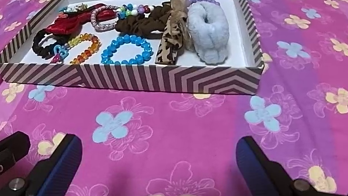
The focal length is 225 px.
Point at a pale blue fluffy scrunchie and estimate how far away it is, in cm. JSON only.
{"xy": [209, 32], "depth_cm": 21.4}
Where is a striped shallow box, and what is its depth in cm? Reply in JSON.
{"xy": [131, 79], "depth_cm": 21.8}
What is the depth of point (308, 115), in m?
0.18
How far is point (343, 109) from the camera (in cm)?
17.6
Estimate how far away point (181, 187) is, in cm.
15.6
